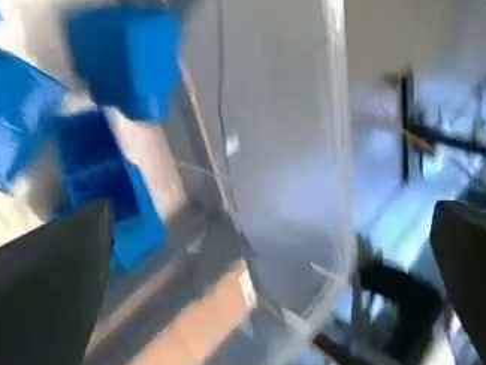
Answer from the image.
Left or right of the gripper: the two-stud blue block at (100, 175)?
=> left
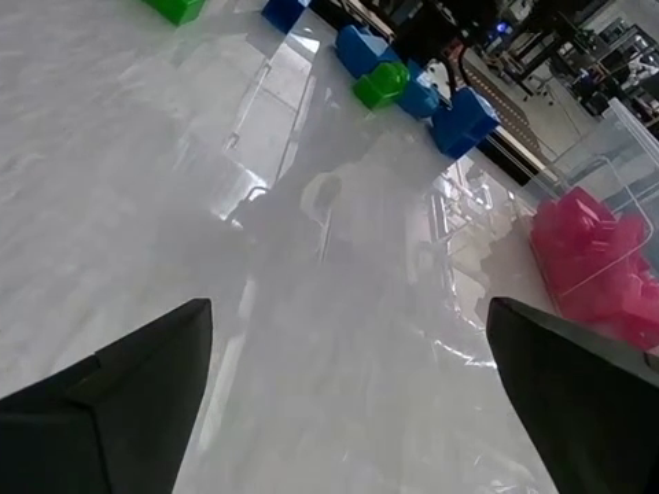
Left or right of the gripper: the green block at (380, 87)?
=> right
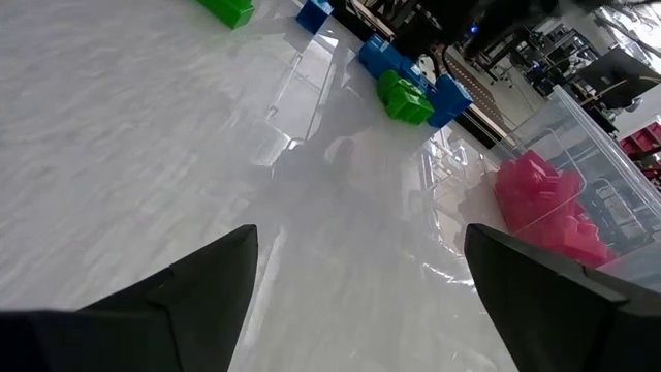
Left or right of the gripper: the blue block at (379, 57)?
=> right
